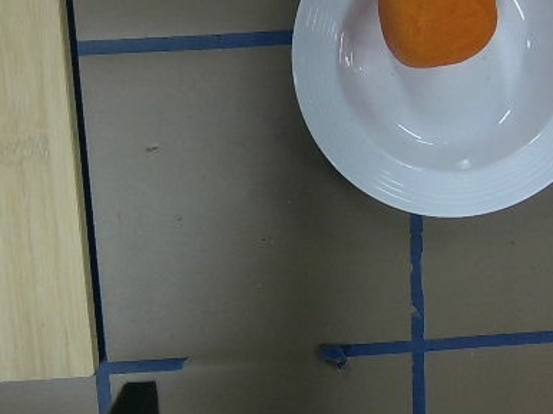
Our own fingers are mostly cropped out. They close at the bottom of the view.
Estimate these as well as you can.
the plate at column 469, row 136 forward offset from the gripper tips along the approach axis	32.2 cm
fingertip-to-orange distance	29.1 cm
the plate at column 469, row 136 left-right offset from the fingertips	Right 10.4 cm
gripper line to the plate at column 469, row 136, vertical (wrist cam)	Up 3.8 cm
